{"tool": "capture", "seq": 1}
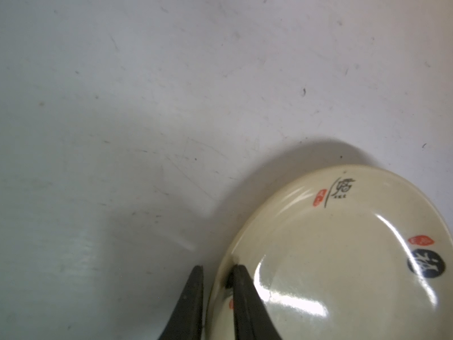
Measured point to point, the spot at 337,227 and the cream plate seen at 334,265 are 2.1 cm apart.
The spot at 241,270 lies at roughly 8.8 cm from the camera.
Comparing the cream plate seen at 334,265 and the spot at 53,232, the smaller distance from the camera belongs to the spot at 53,232.
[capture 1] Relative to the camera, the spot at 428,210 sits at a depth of 12.2 cm.
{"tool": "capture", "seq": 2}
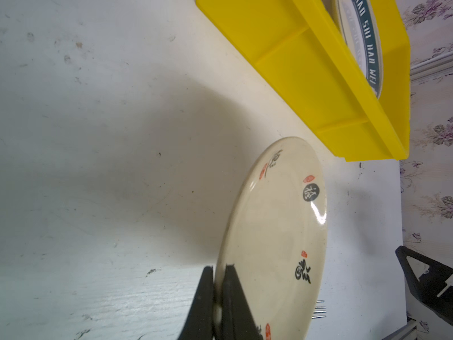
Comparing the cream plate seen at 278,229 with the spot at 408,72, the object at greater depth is the spot at 408,72.
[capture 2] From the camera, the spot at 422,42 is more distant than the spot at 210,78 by 38.1 cm.
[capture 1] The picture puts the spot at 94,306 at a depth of 8.0 cm.
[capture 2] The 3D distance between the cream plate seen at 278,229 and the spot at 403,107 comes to 33.3 cm.
